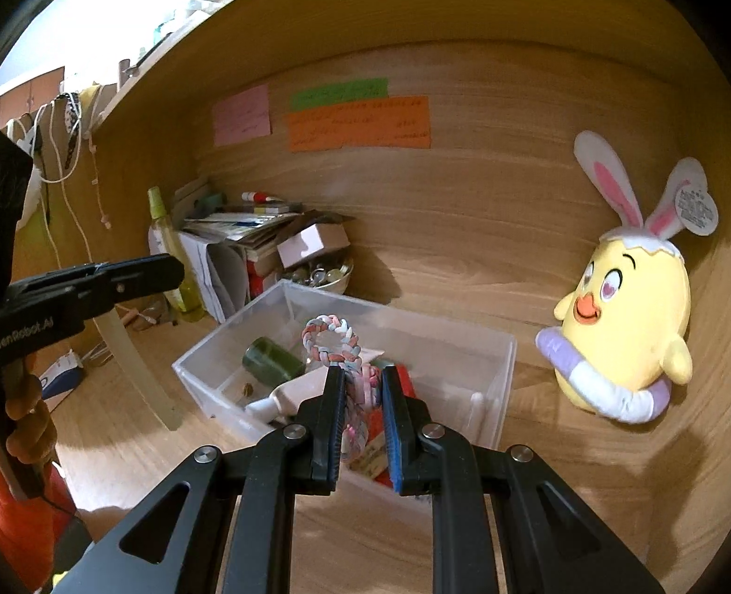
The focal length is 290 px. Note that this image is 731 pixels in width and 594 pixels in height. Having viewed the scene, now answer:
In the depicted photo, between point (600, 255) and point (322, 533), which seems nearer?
point (322, 533)

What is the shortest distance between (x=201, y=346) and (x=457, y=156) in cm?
33.3

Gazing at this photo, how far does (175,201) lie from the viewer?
390mm

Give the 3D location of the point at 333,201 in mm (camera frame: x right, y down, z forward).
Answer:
(-44, -136, 393)

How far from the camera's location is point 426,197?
33.4 centimetres

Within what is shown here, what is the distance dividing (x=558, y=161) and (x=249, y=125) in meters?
0.440

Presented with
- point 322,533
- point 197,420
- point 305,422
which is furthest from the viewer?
point 197,420

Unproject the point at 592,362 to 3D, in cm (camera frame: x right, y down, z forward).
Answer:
(18.5, 5.1, 17.7)

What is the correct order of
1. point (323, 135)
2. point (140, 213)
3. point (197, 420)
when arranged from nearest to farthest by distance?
1. point (197, 420)
2. point (323, 135)
3. point (140, 213)

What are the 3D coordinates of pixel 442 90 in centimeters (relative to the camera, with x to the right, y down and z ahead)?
(8.7, -23.0, 25.3)

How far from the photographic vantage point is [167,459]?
202mm

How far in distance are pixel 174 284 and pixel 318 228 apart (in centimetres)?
23.5

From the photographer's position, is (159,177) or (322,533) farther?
(159,177)

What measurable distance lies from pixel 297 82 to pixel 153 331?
17.55 inches

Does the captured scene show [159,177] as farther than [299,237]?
Yes

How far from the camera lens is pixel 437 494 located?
0.062 metres

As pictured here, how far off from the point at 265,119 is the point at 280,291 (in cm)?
27.7

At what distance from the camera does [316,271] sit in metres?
0.374

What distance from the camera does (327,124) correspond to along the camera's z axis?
0.334 meters

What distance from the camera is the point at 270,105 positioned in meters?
0.349

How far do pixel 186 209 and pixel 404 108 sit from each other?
38.7 centimetres

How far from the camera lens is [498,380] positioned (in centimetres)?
22.6

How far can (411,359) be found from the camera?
0.949 feet
